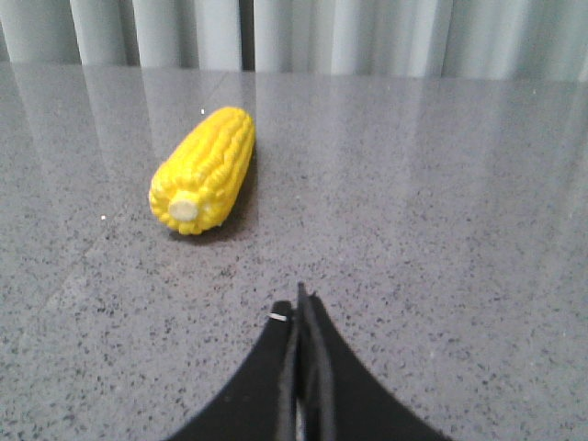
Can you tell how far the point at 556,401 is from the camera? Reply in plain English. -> In this image, the depth of the point at 556,401 is roughly 18.3 centimetres.
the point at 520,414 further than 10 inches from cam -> no
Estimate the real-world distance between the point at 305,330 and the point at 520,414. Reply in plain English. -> A straight line from the point at 305,330 to the point at 520,414 would be 13.1 centimetres long.
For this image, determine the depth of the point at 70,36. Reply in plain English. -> The point at 70,36 sits 69.2 centimetres from the camera.
